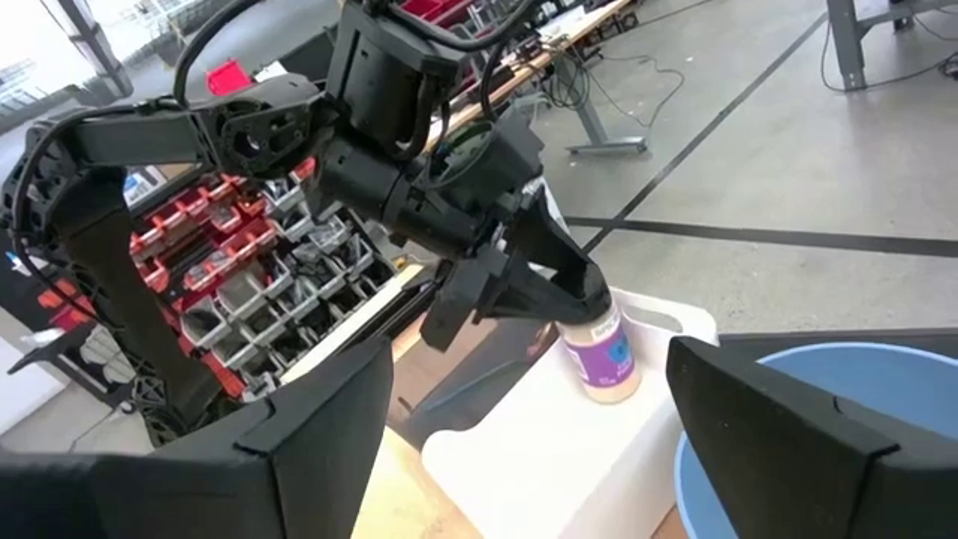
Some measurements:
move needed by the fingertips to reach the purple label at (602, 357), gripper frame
3.2 inches to the right, 5.2 inches down and 8.9 inches forward.

